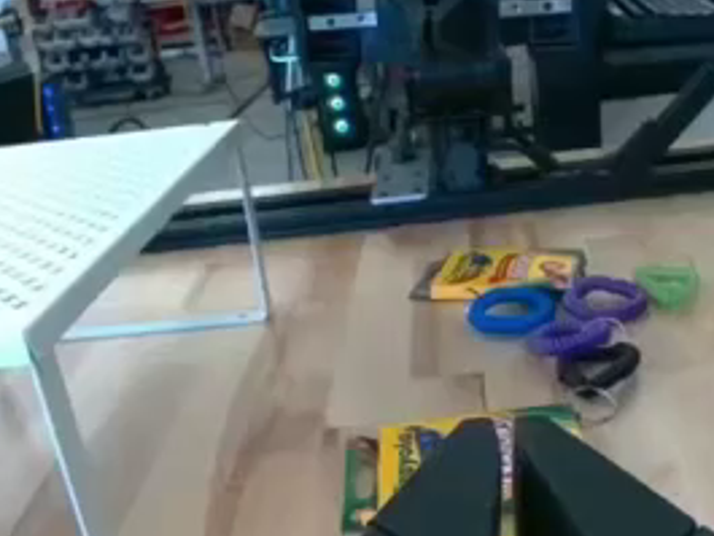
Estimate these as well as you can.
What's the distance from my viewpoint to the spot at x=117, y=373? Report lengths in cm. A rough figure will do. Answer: The depth at the spot at x=117, y=373 is 57 centimetres.
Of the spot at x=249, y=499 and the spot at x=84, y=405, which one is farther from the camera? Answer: For the spot at x=84, y=405 versus the spot at x=249, y=499, the deeper object is the spot at x=84, y=405.
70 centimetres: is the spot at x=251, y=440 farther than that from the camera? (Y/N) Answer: N
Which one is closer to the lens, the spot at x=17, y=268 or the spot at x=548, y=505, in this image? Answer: Of the spot at x=17, y=268 and the spot at x=548, y=505, the one in front from the camera's view is the spot at x=548, y=505.
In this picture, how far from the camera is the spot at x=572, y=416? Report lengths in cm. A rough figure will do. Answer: The estimated depth of the spot at x=572, y=416 from the camera is 43 centimetres.
